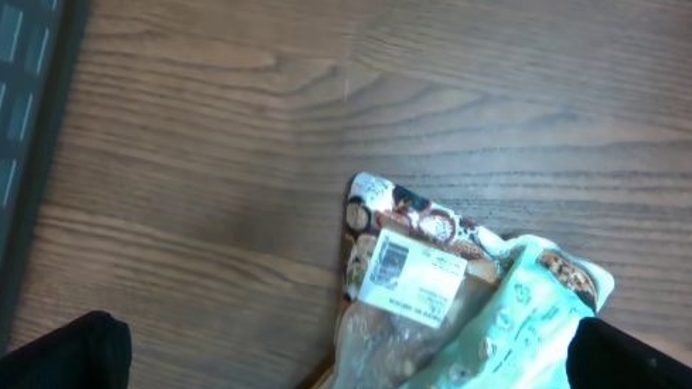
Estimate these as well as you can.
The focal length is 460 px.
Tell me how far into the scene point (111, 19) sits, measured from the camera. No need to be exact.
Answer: 29 cm
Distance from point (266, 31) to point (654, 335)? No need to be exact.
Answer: 29 cm
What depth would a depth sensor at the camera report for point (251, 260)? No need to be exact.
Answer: 28 cm
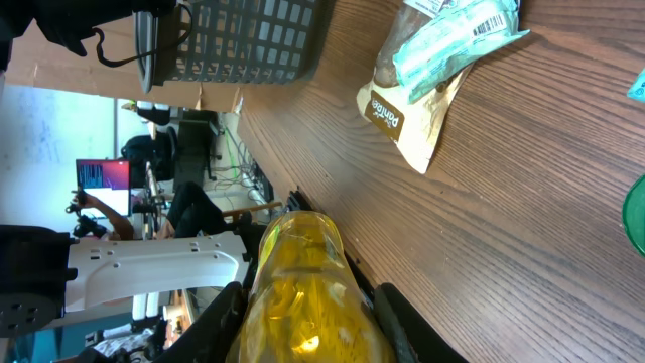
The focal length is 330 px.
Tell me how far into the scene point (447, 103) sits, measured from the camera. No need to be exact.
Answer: 36 cm
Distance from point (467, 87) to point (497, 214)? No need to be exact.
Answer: 14 cm
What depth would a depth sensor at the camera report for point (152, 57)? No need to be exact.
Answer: 42 cm
